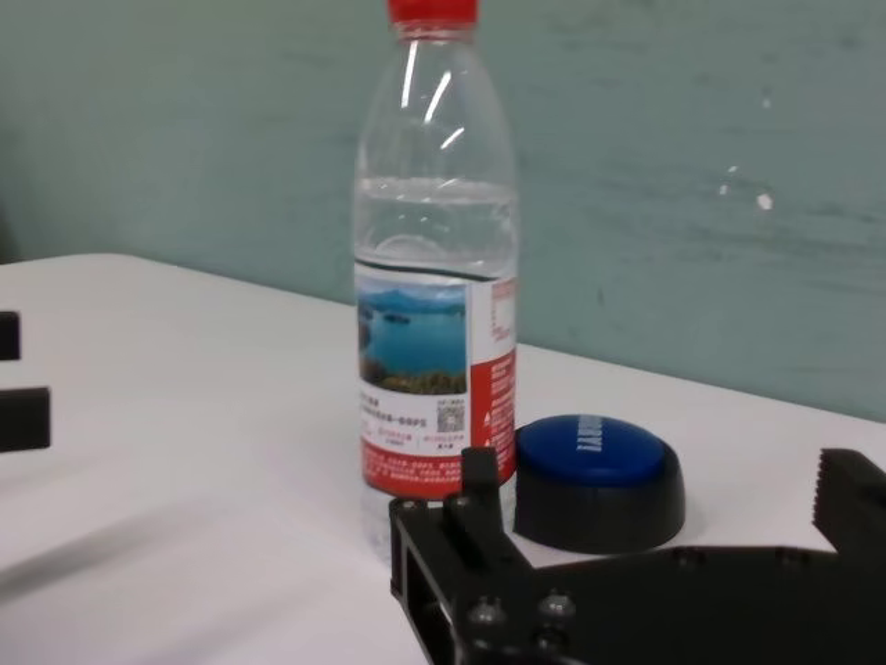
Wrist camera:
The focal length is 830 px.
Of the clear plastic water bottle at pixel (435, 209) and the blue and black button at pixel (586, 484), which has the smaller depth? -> the clear plastic water bottle
